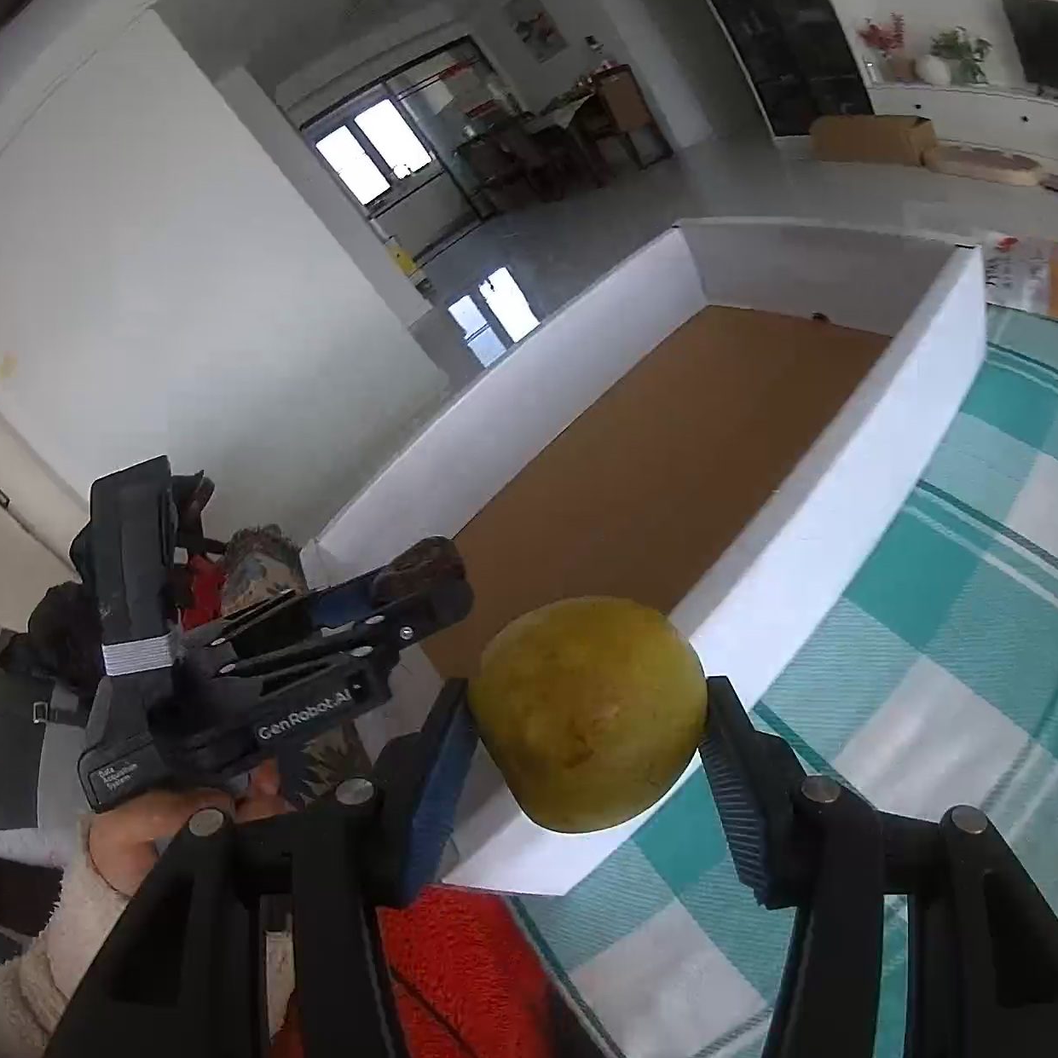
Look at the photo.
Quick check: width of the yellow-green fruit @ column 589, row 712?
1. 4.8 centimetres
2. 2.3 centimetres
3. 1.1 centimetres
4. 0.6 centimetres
1
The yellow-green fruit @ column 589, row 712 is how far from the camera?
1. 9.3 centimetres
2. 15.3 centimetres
1
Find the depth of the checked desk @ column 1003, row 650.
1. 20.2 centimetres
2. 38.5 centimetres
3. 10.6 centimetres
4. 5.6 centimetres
1
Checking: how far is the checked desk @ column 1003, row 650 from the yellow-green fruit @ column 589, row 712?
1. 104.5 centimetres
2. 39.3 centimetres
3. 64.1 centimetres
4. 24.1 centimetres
4
